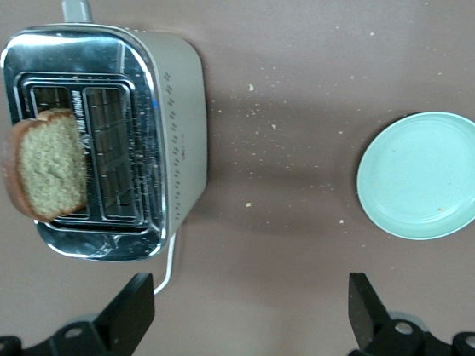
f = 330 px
Query: Which side of the gripper, left or right, faces toward the toaster in the camera image?
Result: left
Query: Sideways bump of the toaster with the gripper: trailing edge is left or right, camera view?
Result: right
